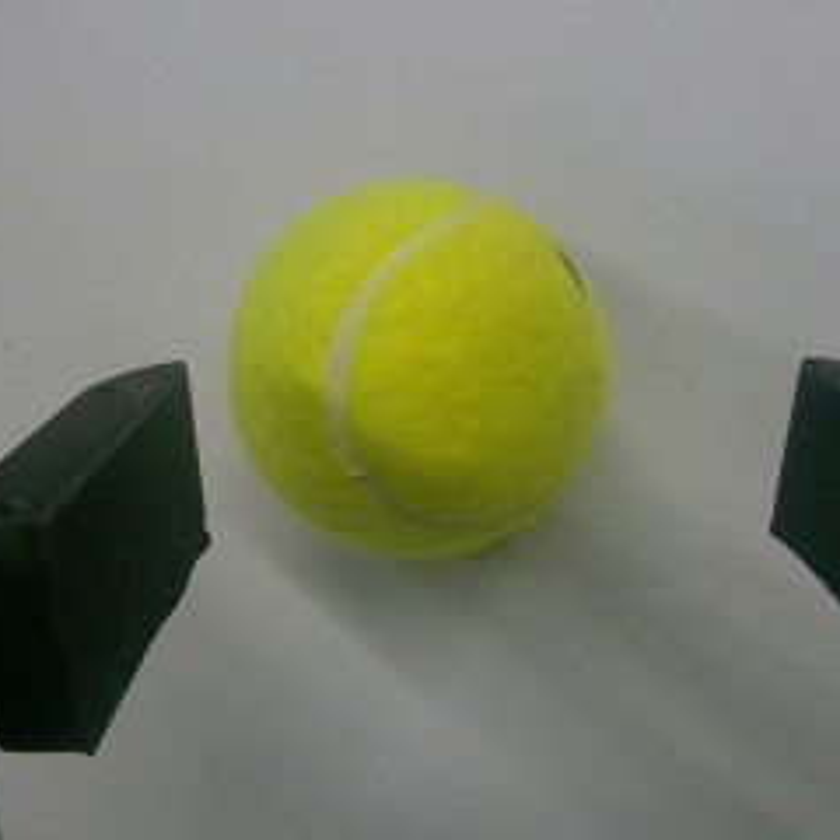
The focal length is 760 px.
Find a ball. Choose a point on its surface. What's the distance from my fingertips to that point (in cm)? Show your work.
Where the fingertips would meet: pixel (496, 463), depth ≈ 11.2 cm
Ball: pixel (421, 369), depth ≈ 10.5 cm
Forward = object depth - fingertip depth = 10.5 - 11.2 = -0.7 cm
Right of the fingertips ≈ -1.1 cm
Down from the fingertips ≈ -1.3 cm
Straight-line distance = √(forward² + right² + down²) = √((-0.7)² + (-1.1)² + (-1.3)²) = 1.8 cm
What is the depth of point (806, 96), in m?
0.186
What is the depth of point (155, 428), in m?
0.086
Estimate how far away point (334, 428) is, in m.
0.110
